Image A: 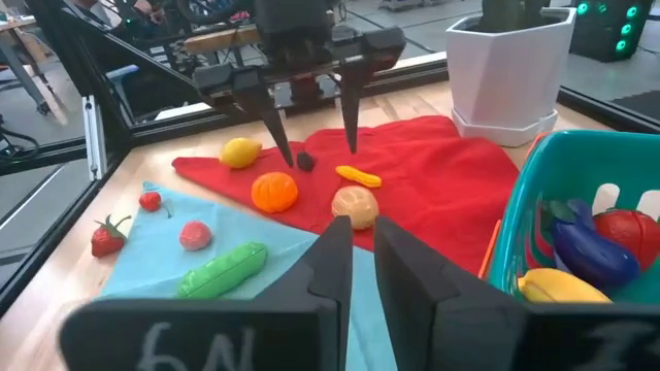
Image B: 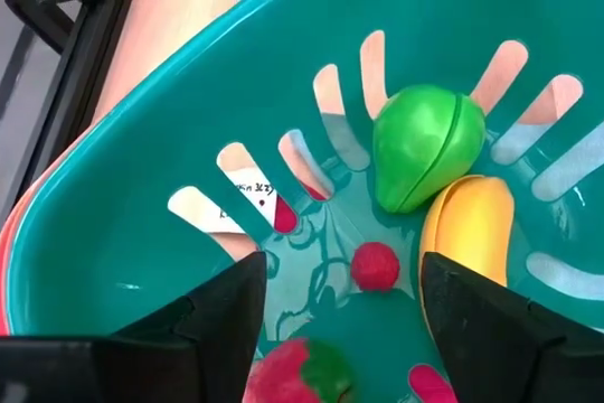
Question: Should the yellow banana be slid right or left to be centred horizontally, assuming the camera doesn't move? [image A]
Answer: left

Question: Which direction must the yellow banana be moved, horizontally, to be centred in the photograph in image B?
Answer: left

